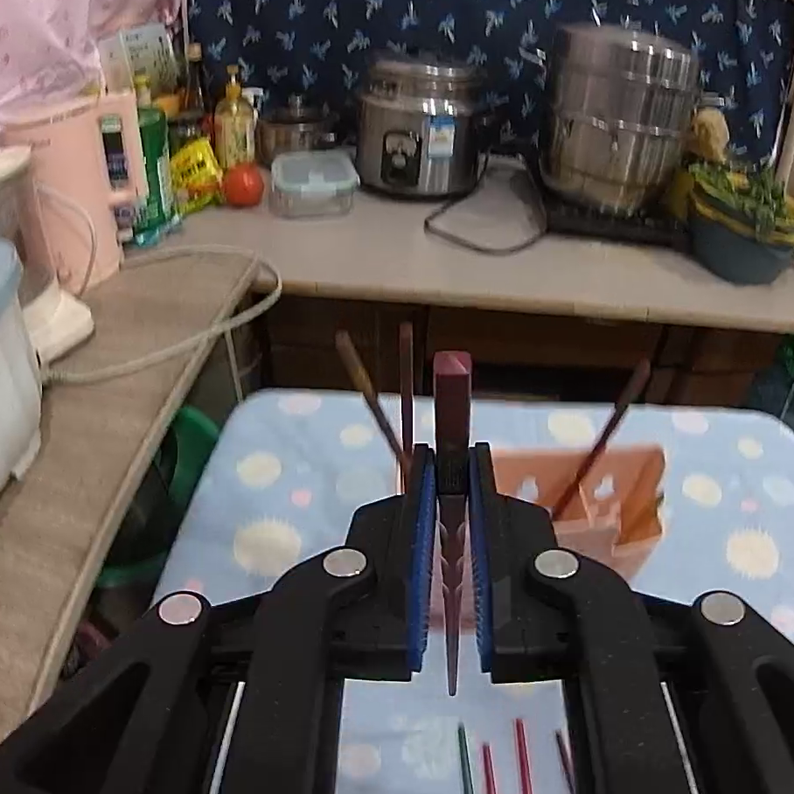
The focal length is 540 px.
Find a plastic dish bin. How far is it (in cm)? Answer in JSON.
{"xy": [306, 183], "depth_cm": 87.3}
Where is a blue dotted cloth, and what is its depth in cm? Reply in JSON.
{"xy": [753, 525], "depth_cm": 46.4}
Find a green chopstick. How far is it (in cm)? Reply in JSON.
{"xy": [466, 770], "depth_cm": 27.4}
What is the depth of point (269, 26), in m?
1.066
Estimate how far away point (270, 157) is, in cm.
107.0
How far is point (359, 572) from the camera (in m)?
0.075
